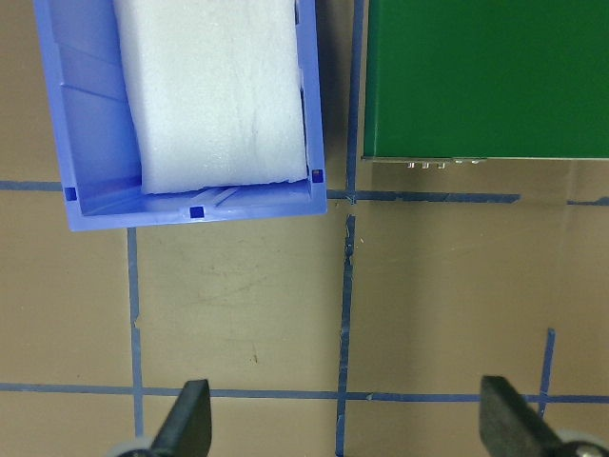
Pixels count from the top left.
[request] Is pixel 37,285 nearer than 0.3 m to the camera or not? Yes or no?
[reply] no
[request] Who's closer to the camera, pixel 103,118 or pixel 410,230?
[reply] Between pixel 103,118 and pixel 410,230, the one that comes first in depth is pixel 103,118.
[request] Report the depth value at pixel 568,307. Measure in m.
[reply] The depth at pixel 568,307 is 0.515 m.
